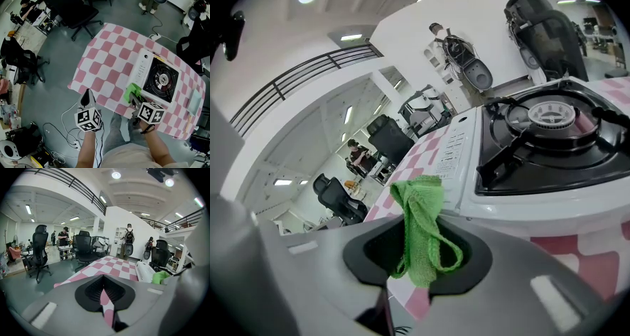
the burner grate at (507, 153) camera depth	8cm
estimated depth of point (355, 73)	184cm
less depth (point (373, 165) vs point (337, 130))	point (373, 165)
